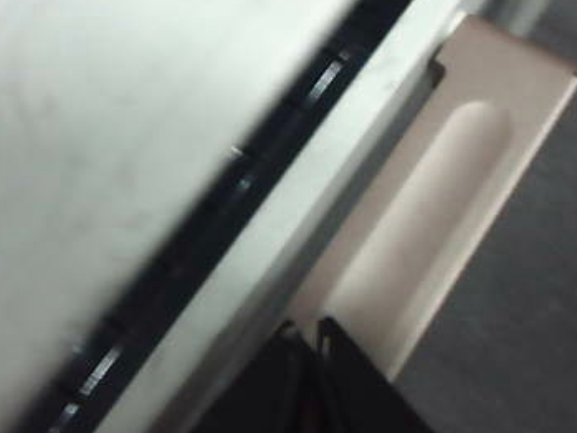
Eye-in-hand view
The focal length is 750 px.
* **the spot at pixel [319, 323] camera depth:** 12 cm
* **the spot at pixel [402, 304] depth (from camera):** 12 cm
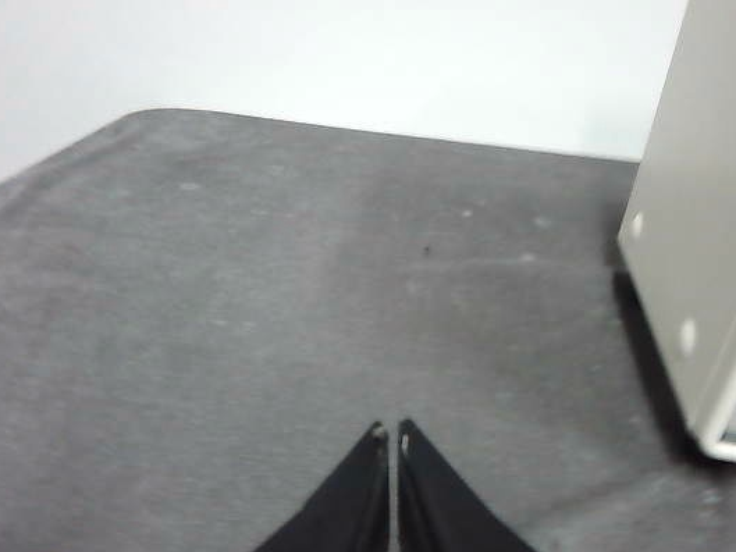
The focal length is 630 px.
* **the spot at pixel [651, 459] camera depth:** 30 cm
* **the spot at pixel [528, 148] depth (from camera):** 69 cm
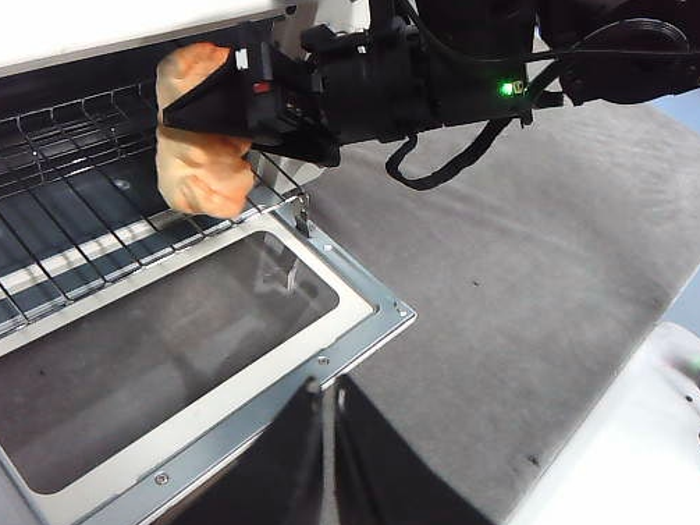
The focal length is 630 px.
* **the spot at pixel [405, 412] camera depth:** 45 cm
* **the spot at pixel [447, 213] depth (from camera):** 62 cm
